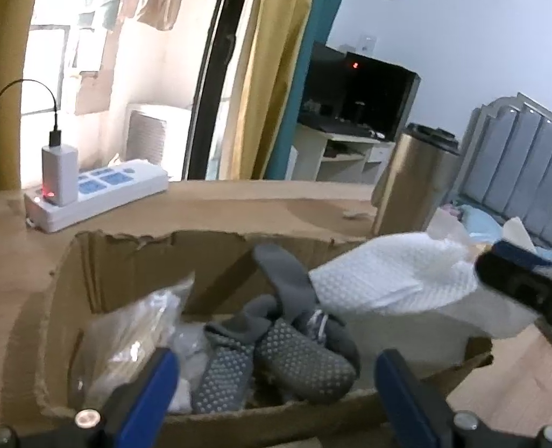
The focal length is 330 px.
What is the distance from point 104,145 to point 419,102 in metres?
2.266

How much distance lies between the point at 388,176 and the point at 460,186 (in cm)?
184.5

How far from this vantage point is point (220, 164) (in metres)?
1.203

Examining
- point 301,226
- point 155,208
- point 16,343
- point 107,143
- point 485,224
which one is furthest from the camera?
point 107,143

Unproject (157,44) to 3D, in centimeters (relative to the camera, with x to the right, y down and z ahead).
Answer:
(-70.0, -110.9, 169.9)

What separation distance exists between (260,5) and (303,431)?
1023mm

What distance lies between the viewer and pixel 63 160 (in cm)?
26.9

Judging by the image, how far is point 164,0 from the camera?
126.3 centimetres

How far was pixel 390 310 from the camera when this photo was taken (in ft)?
0.585

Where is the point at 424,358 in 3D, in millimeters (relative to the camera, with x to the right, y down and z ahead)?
(95, 83, 181)

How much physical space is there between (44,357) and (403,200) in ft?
1.337

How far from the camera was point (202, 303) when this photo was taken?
23.1 centimetres

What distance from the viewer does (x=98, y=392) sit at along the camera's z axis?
0.378 feet

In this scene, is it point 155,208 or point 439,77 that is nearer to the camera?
point 155,208

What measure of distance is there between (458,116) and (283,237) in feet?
6.879

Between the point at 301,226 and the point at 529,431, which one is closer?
the point at 529,431

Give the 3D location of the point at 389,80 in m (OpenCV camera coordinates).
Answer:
(0.640, -0.836, 1.689)

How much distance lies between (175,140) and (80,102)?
778mm

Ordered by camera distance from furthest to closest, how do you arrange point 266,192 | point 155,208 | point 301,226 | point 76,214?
point 266,192, point 301,226, point 155,208, point 76,214

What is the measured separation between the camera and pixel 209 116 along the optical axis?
1.231 metres

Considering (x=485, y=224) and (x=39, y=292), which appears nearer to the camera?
(x=39, y=292)

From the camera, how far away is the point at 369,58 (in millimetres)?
1720

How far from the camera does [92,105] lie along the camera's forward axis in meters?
2.030
